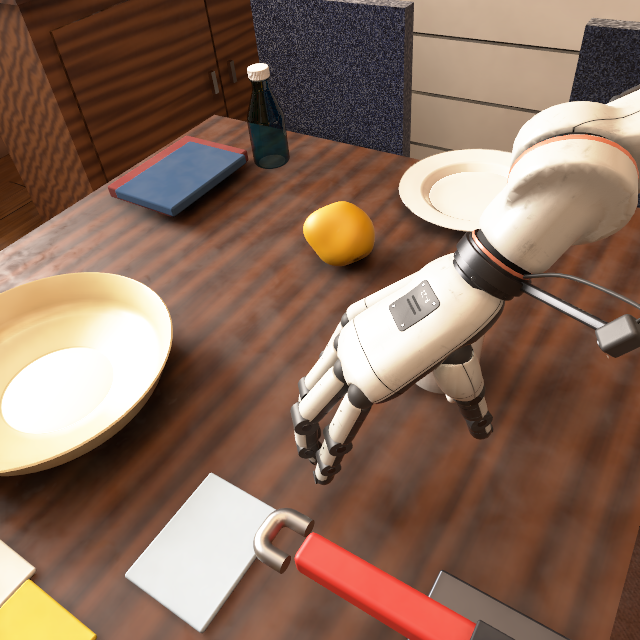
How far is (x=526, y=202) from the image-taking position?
41.2cm

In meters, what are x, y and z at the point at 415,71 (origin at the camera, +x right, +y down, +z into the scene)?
(0.332, -0.864, 2.014)

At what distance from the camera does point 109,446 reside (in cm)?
67.1

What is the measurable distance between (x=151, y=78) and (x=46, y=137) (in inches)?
15.47

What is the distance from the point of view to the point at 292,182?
1.066 m

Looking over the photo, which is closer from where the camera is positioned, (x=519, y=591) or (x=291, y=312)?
(x=519, y=591)

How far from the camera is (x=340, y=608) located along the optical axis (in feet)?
1.710

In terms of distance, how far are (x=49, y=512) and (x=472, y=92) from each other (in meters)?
1.834

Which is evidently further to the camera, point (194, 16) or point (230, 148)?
point (194, 16)

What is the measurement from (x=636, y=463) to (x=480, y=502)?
0.171 m

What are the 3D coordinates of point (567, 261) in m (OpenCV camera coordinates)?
(0.359, -0.085, 0.841)

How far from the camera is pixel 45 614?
1.748 feet

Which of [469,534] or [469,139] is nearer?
[469,534]

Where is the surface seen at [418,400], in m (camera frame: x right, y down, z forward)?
(0.116, 0.095, 0.682)

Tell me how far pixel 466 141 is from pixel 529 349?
5.025 ft

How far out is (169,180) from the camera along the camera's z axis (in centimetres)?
102.4

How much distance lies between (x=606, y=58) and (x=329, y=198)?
72.1 centimetres

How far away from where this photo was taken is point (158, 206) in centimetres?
97.3

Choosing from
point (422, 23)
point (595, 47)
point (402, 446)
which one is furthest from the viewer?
point (422, 23)

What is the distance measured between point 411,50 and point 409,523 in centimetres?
130.3

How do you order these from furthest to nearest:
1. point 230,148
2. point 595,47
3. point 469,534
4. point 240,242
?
point 595,47
point 230,148
point 240,242
point 469,534

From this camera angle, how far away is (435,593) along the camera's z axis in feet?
1.592

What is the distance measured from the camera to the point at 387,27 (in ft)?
4.773
